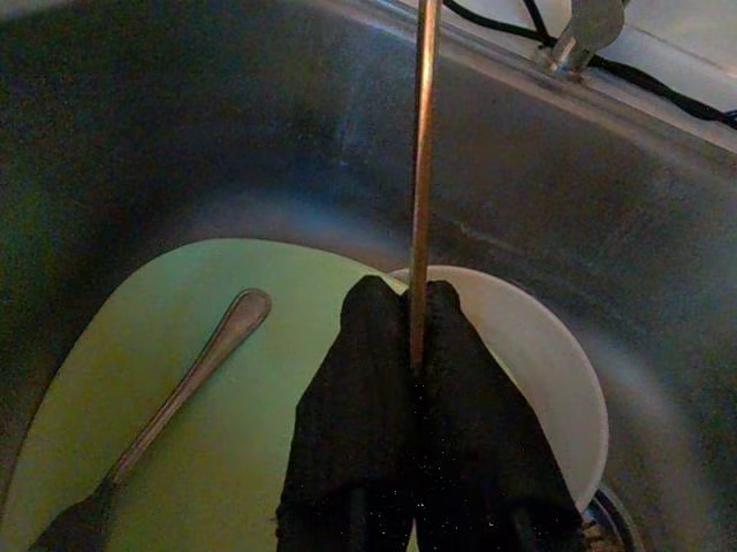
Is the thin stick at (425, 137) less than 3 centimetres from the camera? Nope.
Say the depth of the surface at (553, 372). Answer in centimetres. Approximately 27.6 centimetres.
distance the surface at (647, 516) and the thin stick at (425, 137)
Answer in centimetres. Approximately 36.7 centimetres.
